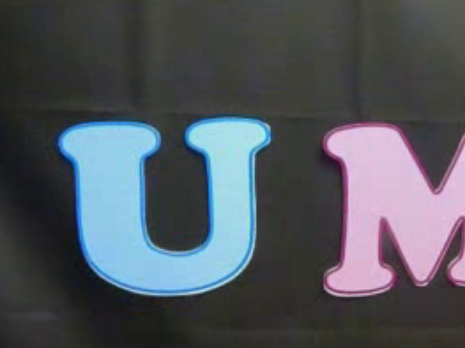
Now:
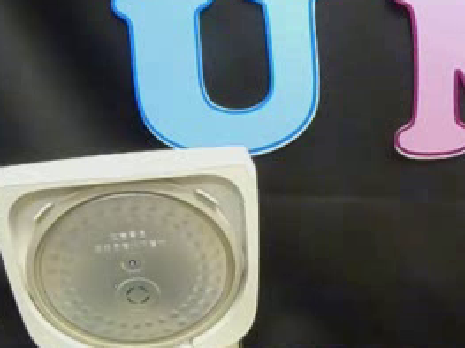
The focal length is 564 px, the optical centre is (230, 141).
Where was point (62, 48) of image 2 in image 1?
[5, 177]
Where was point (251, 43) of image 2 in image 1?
[194, 191]
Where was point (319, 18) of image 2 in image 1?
[258, 170]
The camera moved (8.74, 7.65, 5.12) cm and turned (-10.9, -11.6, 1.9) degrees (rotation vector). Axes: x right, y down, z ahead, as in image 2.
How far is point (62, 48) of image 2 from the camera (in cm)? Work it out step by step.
Match in image 1: (5, 177)
Lens distortion: too large to triangulate
Estimated depth ≈ 88.0 cm
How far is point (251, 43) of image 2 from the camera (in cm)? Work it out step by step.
Match in image 1: (194, 191)
Lens distortion: too large to triangulate
Estimated depth ≈ 81.6 cm
